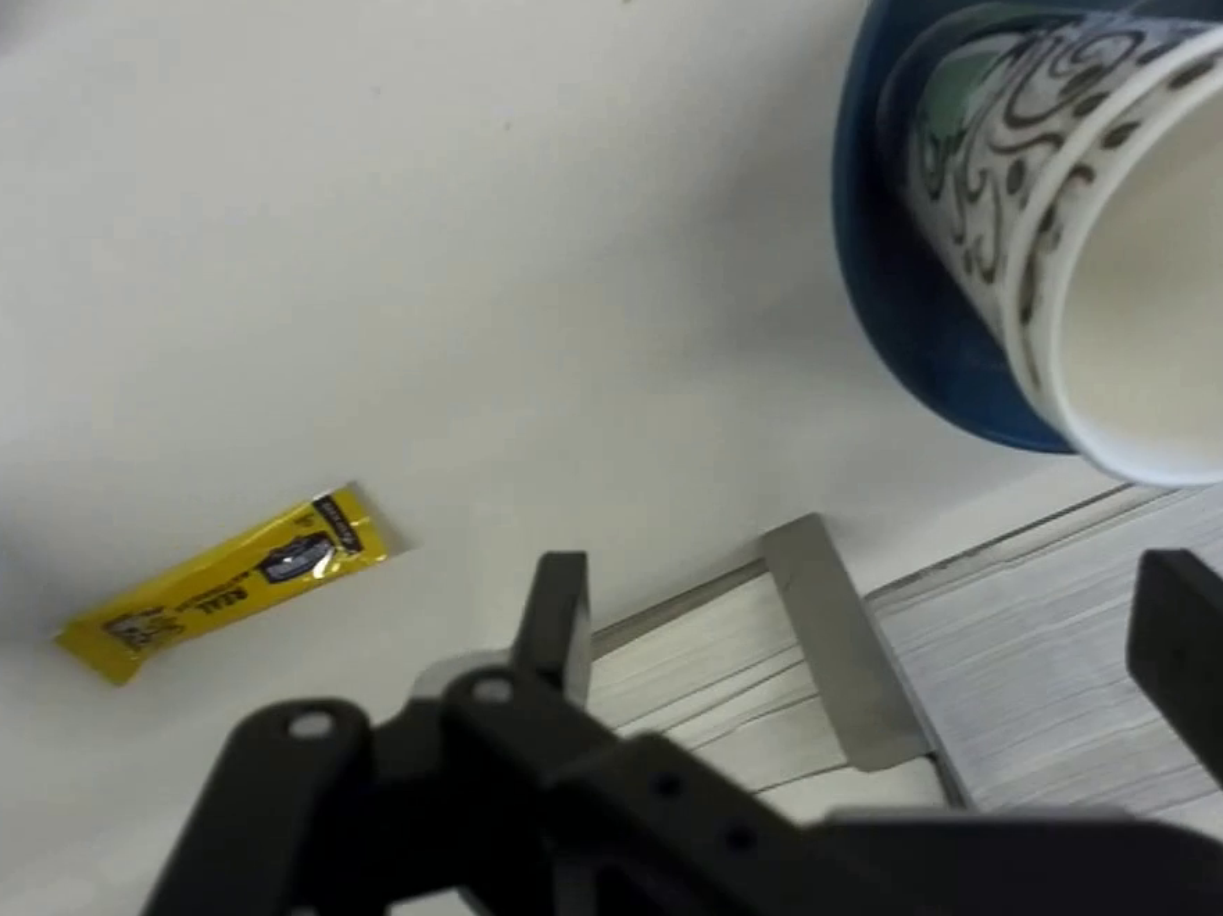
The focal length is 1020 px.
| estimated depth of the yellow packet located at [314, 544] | 33.1 centimetres |
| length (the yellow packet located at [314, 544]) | 11.1 centimetres |
